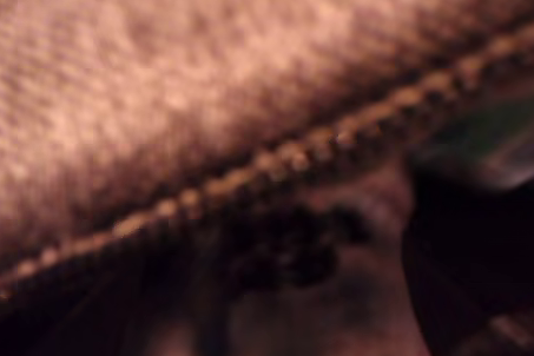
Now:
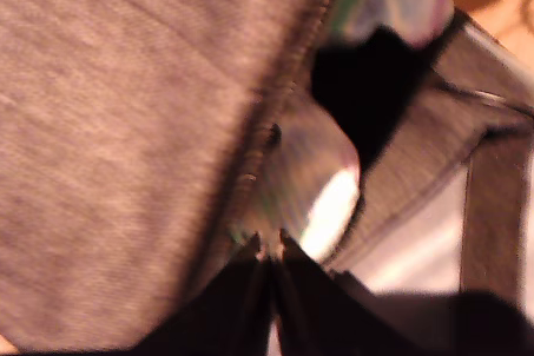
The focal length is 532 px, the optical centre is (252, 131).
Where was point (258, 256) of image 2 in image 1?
on the gripper
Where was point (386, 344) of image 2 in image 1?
on the gripper
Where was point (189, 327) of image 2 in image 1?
on the gripper
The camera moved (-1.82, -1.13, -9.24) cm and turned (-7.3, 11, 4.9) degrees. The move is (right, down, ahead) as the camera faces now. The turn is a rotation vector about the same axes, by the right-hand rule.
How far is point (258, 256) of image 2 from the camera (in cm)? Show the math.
Match in image 1: it moves with the camera, so can't triangulate
Depth by eye ≈ 11.4 cm
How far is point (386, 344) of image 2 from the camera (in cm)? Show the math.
Match in image 1: it moves with the camera, so can't triangulate
Depth by eye ≈ 7.7 cm
